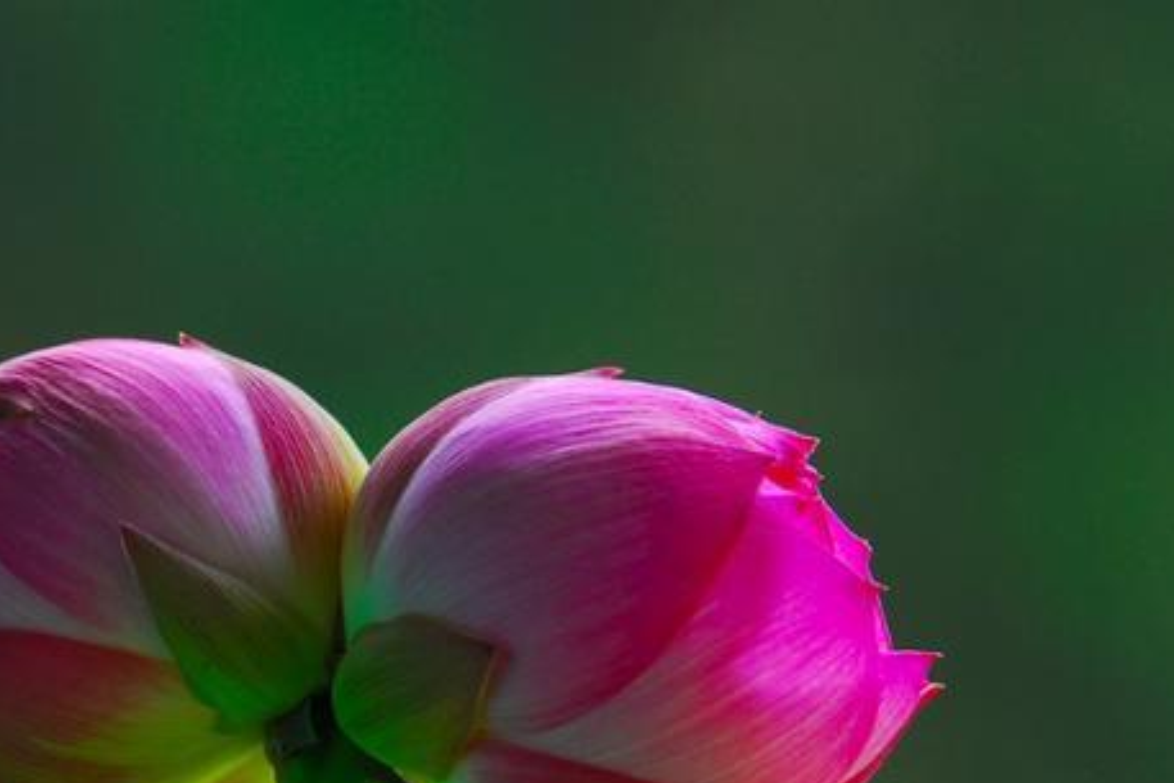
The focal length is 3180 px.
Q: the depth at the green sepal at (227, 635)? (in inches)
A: 18.9 inches
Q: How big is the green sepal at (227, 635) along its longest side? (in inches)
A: 1.5 inches
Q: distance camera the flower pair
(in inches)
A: 18.6 inches
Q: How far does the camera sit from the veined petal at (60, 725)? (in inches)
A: 18.9 inches
